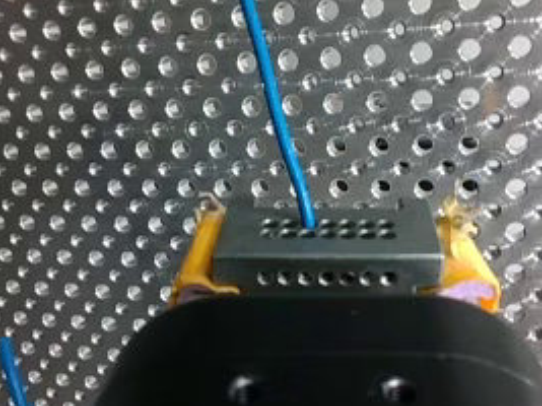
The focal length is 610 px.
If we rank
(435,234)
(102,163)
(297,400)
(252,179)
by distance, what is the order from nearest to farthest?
(297,400), (435,234), (252,179), (102,163)

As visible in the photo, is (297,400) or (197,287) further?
(197,287)

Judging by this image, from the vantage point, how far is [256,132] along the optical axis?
11.34 inches

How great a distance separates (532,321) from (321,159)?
0.405 ft

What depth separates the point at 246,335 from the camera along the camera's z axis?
0.08 meters

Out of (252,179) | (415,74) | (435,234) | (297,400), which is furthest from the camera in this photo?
(252,179)

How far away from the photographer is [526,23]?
0.23 metres

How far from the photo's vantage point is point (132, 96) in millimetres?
304

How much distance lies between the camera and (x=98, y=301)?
0.35 meters

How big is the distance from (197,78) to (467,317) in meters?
0.23

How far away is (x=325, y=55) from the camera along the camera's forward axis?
0.27 m

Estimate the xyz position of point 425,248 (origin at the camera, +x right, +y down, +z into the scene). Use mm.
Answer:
(31, 9, 119)

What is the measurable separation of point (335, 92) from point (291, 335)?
0.663 ft

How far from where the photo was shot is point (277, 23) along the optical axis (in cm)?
26.8

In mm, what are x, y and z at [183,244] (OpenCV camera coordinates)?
(-45, 22, 324)

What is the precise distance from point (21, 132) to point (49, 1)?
7.3 cm

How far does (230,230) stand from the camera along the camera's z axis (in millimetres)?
131

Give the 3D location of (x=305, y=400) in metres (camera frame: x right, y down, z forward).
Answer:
(0.004, 0.023, 0.072)

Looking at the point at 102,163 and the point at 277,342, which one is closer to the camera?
the point at 277,342

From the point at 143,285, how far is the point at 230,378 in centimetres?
27.2

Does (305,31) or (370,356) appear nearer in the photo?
(370,356)

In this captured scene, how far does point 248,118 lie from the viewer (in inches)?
11.30

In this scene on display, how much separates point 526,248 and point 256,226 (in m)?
0.18
